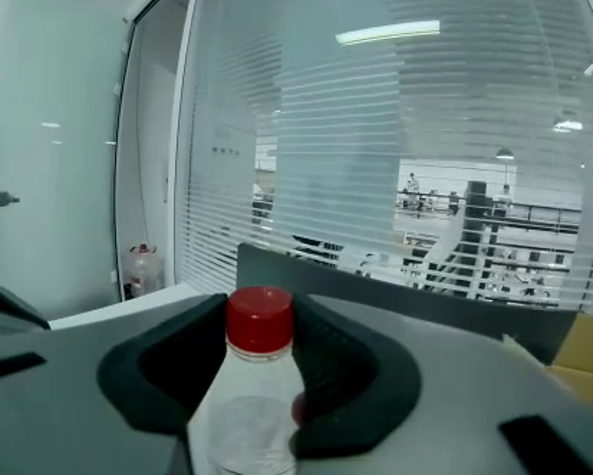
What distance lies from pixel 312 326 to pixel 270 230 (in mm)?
530

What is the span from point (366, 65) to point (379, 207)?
12.78 inches

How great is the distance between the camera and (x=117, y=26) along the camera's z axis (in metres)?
0.728

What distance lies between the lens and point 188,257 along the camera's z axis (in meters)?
0.794

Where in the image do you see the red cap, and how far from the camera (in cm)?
[262,322], 9.9 cm

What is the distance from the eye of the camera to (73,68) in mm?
626

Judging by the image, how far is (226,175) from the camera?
0.651m

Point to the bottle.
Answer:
(251, 436)

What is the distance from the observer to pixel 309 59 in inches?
17.27

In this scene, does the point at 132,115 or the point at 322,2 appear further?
the point at 132,115

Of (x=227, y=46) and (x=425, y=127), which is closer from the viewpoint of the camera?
(x=425, y=127)

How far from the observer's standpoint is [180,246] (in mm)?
800

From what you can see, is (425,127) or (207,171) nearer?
(425,127)

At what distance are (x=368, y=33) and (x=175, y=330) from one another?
0.612m

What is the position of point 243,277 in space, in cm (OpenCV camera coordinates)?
(-14.3, 11.4, 59.2)

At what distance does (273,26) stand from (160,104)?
1672 mm

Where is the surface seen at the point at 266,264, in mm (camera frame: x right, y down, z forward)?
(-75, 70, 553)

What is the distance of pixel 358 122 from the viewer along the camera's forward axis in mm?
444

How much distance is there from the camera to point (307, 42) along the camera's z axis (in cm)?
42.3
